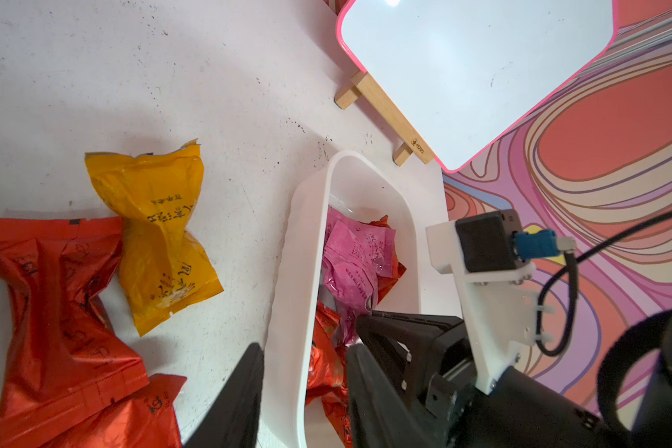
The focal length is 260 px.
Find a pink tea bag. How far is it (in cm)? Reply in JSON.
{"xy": [348, 271], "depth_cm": 24.4}
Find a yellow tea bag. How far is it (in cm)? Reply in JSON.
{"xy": [149, 187], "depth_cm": 13.5}
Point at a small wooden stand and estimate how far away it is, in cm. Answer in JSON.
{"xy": [364, 86], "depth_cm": 32.8}
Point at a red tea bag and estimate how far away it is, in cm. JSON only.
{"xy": [71, 371], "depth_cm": 12.0}
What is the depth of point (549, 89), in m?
0.413
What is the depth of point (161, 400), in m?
0.135
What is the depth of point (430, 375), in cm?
16.9
